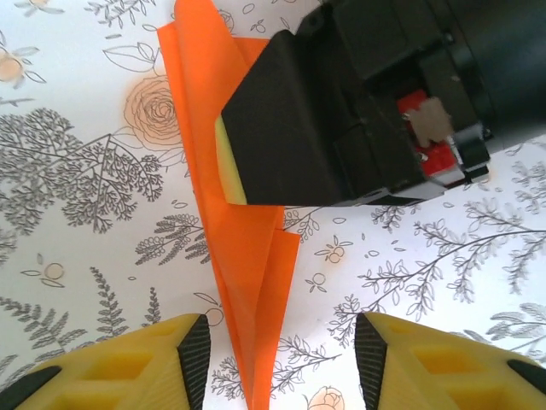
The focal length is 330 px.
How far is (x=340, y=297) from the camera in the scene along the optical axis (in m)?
0.16

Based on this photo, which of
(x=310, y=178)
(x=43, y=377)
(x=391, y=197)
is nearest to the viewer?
(x=43, y=377)

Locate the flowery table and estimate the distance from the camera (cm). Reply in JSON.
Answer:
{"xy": [86, 214], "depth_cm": 15.3}

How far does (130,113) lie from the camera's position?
16.5 cm

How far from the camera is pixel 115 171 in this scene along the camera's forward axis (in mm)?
159

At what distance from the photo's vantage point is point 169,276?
152 mm

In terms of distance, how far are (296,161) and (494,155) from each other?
144 millimetres

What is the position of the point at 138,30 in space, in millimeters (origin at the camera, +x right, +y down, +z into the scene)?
(-72, -92, 174)

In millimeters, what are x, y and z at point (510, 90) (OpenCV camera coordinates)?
(58, -29, 82)

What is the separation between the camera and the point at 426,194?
10.0 cm

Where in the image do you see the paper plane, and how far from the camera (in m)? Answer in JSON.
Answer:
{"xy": [248, 248], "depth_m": 0.144}

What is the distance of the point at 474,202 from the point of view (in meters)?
0.18

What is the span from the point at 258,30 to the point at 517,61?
139 millimetres

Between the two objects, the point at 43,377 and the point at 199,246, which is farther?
the point at 199,246

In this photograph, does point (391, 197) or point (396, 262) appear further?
point (396, 262)

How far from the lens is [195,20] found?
0.16 m

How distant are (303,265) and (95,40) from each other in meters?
0.16

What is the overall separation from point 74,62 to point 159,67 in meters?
0.04

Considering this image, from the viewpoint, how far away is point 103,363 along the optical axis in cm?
6.8
